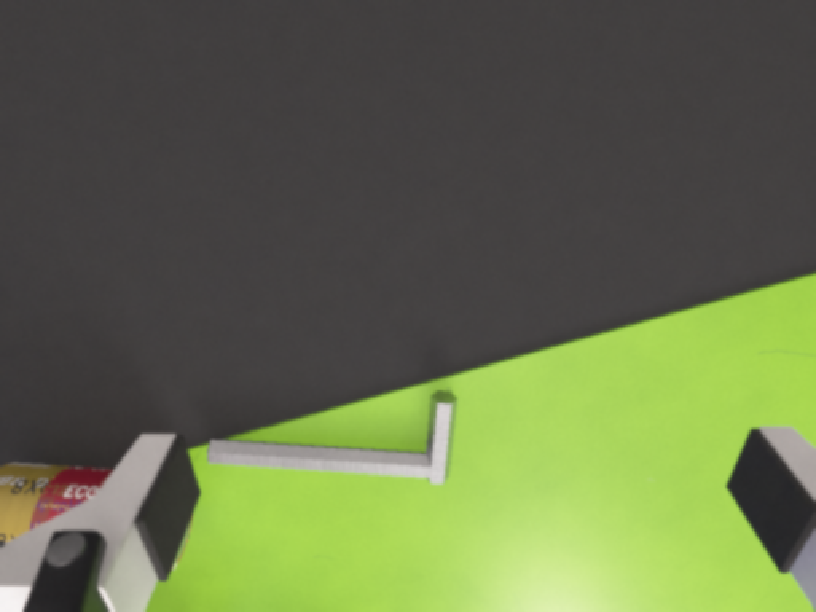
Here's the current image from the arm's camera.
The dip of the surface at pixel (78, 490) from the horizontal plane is 76°.
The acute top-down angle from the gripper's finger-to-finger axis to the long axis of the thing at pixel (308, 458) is 4°.
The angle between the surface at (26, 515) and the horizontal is 44°.
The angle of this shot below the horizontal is 68°.
